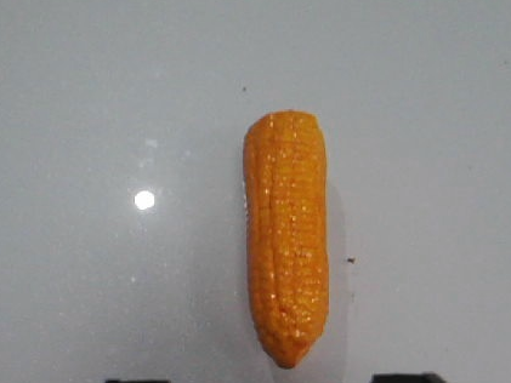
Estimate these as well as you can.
[INFO] true width of the corn @ x=283, y=143 (meters): 0.04
[INFO] viewer distance to the corn @ x=283, y=143 (meters): 0.30
[INFO] physical length of the corn @ x=283, y=143 (meters): 0.13
